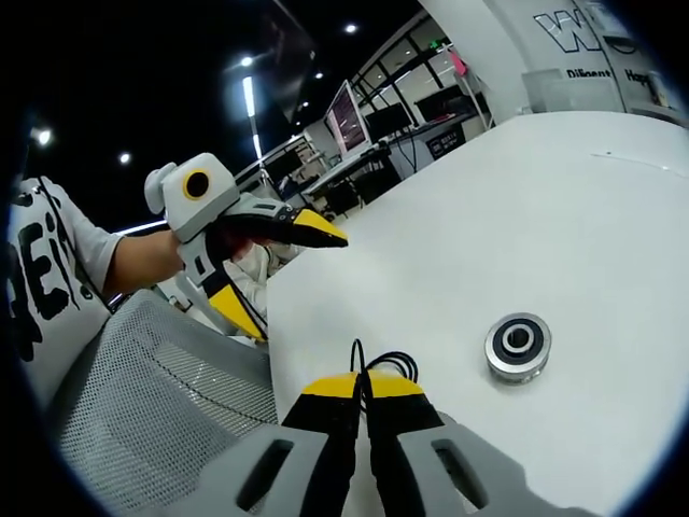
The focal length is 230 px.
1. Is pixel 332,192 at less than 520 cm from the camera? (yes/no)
yes
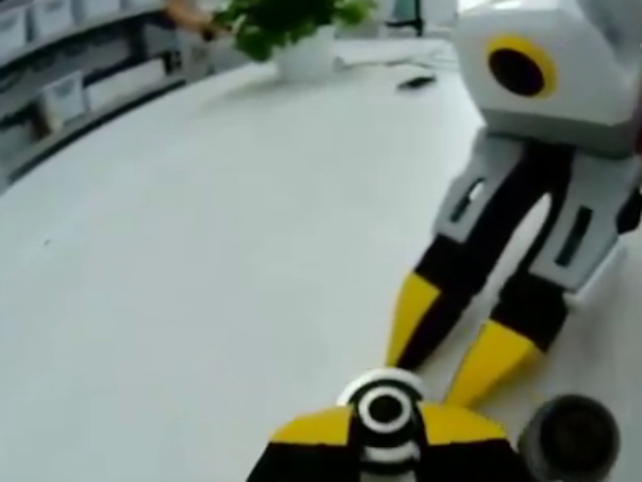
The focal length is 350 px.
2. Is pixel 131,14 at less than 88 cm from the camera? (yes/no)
no
